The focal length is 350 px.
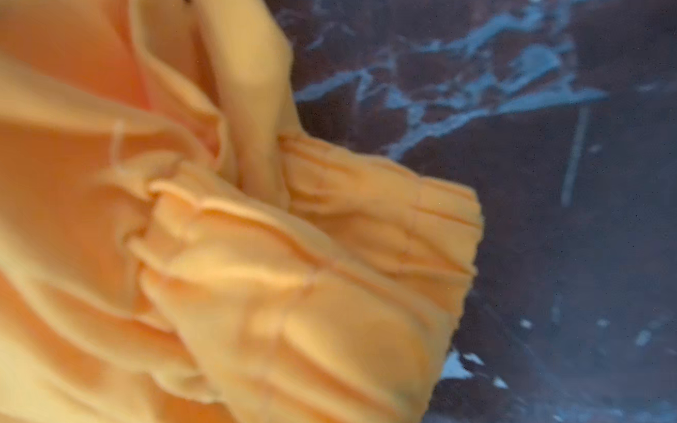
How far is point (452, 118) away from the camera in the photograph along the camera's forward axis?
0.084m

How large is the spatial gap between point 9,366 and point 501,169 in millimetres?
110

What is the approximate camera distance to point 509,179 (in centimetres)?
8.3

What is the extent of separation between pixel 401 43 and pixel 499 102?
0.085 ft

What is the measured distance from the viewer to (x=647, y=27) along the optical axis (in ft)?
0.237

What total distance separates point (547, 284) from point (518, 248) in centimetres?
1.1

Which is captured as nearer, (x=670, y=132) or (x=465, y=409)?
(x=670, y=132)

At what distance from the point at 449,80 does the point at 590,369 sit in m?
0.078

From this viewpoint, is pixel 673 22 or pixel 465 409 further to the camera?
pixel 465 409

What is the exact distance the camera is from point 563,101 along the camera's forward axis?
0.078 metres

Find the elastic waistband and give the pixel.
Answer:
(322, 271)

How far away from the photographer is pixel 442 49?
0.268 ft

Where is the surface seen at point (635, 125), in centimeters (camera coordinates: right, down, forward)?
(6.5, -1.7, 7.5)

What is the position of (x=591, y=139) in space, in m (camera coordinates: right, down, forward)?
(0.057, -0.015, 0.078)

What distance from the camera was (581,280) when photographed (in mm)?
83

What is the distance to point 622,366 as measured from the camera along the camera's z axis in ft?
0.276

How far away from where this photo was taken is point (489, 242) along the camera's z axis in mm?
86
